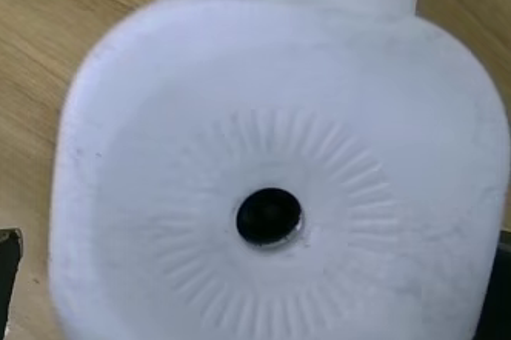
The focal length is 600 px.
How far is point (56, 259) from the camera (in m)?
0.080
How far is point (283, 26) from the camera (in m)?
0.070
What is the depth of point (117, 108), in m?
0.075
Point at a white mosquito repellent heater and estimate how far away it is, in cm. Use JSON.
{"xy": [276, 220], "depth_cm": 8.0}
